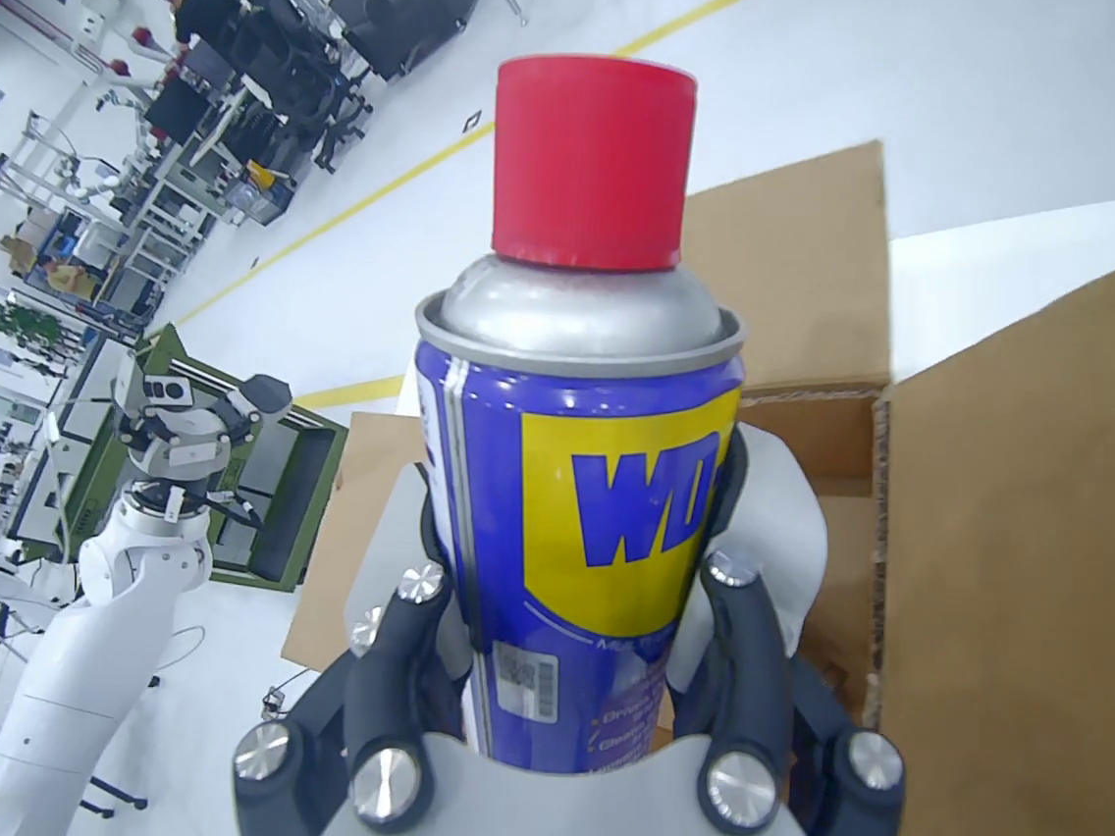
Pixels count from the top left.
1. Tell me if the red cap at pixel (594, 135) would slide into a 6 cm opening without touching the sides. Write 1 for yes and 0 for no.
1
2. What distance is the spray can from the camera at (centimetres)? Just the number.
6.9
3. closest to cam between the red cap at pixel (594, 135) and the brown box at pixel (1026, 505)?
red cap
